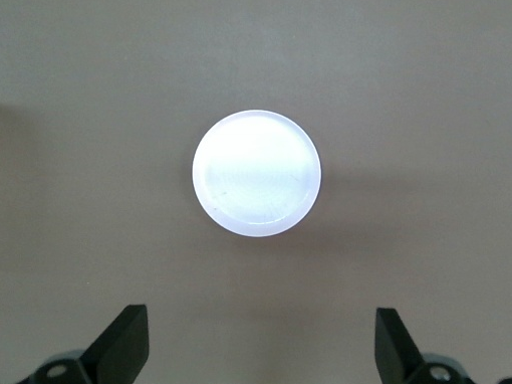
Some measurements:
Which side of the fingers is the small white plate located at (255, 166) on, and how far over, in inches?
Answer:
That's 1.4 inches to the left.
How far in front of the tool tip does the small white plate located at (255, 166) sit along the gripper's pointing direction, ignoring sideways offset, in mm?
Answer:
About 406 millimeters.
